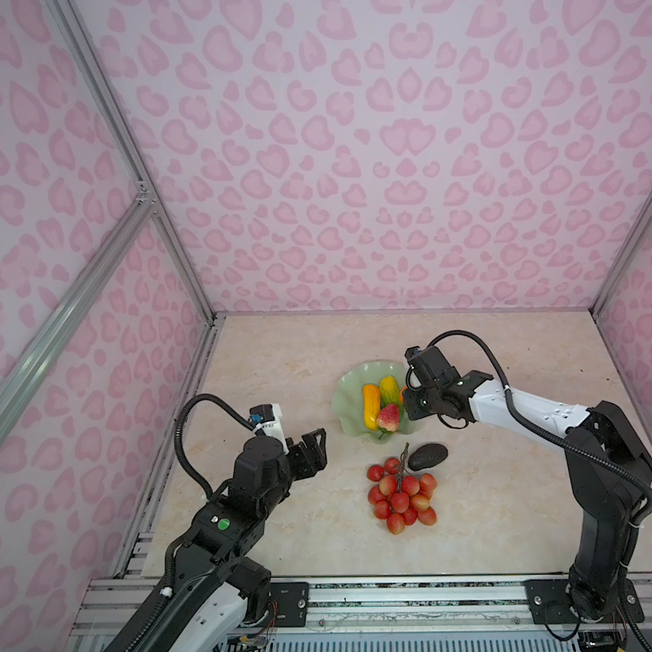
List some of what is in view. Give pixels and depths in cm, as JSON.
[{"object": "aluminium base rail", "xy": [357, 608], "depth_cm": 75.8}, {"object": "left aluminium frame strut", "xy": [140, 205], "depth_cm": 90.9}]
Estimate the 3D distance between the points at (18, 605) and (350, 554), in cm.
52.8
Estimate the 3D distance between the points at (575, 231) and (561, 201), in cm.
10.9
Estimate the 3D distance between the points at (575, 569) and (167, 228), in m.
1.125
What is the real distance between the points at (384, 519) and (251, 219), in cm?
77.9
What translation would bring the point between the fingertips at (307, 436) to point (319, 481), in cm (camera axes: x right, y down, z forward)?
0.6, 12.4, 11.0
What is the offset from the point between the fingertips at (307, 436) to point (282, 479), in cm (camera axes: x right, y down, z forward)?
-0.4, 2.5, -18.4
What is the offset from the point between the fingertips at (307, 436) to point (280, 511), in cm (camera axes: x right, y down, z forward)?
-6.9, 17.2, 6.4
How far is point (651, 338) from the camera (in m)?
1.042
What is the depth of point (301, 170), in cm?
94.3
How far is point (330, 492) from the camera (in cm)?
88.6
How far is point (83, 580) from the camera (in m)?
0.763
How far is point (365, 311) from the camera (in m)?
1.256
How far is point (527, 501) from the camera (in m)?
0.875
